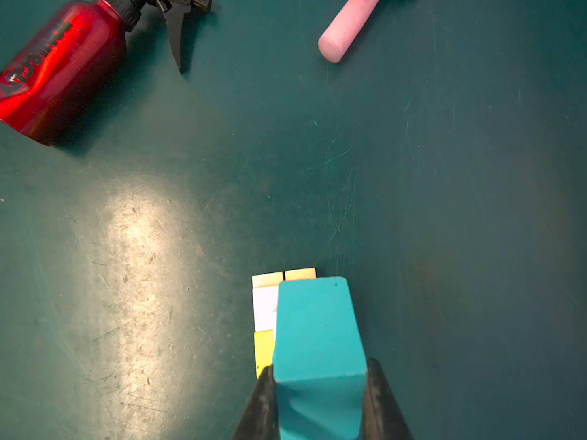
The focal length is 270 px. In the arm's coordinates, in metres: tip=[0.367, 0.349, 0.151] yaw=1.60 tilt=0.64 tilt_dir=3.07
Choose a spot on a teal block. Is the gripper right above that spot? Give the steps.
Teal block: pixel (320, 368)
Where the gripper would land: (306, 378)
Gap right in the image ≈ 0.004 m
Gap up in the image ≈ 0.006 m
Image right, in the arm's axes = (cos(yaw), sin(yaw)) = (cos(1.60), sin(1.60)) = (-0.029, 1.000)
Image up, in the arm's axes = (-sin(yaw), cos(yaw)) = (-1.000, -0.029)
Move = gap right * image right + gap up * image up = 0.004 * (-0.029, 1.000) + 0.006 * (-1.000, -0.029) = (-0.006, 0.004) m
New position = tip + move = (0.367, 0.349) + (-0.006, 0.004) = (0.361, 0.353) m
Distance to move = sqrt((-0.006)^2 + 0.004^2) = 0.007 m
Lined up (within 0.02 m)? 0.007 < 0.02, so yes
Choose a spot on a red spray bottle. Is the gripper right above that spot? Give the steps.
Red spray bottle: pixel (45, 86)
Where the gripper would land: (306, 378)
Gap right in the image ≈ -0.191 m
Gap up in the image ≈ 0.166 m
Image right, in the arm's axes = (cos(yaw), sin(yaw)) = (cos(1.60), sin(1.60)) = (-0.029, 1.000)
Image up, in the arm's axes = (-sin(yaw), cos(yaw)) = (-1.000, -0.029)
Move = gap right * image right + gap up * image up = -0.191 * (-0.029, 1.000) + 0.166 * (-1.000, -0.029) = (-0.160, -0.196) m
New position = tip + move = (0.367, 0.349) + (-0.160, -0.196) = (0.207, 0.153) m
Distance to move = sqrt((-0.160)^2 + (-0.196)^2) = 0.253 m
Lined up (within 0.02 m)? 0.253 >= 0.02, so no
